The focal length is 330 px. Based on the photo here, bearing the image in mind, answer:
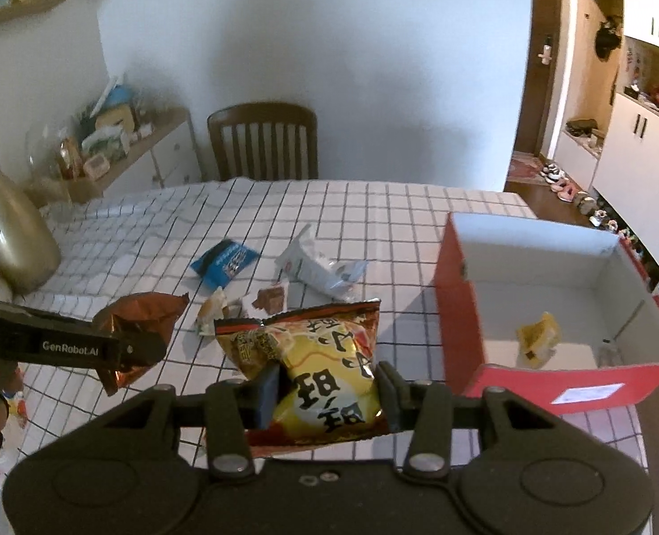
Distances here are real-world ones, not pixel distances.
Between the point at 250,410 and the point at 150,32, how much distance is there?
1458 mm

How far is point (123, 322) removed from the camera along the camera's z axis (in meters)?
0.200

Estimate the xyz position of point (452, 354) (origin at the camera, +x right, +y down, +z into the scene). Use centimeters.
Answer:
(12.8, 8.9, 32.1)

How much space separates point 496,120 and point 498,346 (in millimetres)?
1114

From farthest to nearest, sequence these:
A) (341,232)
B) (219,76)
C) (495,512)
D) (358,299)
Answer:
(219,76) → (341,232) → (358,299) → (495,512)

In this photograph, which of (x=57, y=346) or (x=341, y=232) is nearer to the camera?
(x=57, y=346)

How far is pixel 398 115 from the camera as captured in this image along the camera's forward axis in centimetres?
115.4

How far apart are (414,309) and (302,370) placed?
307mm

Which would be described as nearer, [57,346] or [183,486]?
[183,486]

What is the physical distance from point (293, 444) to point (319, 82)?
4.039ft

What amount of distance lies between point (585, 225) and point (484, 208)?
203.8cm

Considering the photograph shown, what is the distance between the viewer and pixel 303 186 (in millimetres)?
658

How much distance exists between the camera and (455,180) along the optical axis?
4.297ft

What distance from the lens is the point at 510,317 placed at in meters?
0.388

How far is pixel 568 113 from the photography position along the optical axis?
85.66 inches

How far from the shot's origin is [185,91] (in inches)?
43.89

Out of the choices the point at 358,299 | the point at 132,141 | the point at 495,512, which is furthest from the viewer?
the point at 132,141

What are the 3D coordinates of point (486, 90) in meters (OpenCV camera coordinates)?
(0.591, -0.683, 1.034)

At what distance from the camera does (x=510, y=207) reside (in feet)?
1.929

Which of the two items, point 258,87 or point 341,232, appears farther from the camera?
point 258,87

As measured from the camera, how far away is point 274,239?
0.532 metres

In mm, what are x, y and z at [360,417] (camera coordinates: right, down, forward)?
(12, 58, 119)

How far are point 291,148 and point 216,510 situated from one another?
1.266 m
